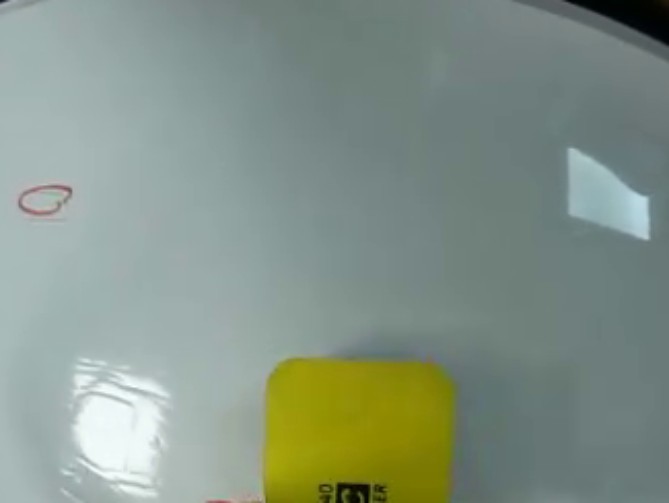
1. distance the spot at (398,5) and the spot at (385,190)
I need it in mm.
~99 mm
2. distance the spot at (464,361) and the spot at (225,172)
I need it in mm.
~110 mm
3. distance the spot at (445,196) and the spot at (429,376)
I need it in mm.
~75 mm
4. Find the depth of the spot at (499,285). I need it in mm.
About 143 mm.
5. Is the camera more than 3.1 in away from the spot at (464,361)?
yep
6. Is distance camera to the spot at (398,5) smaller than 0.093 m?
nope
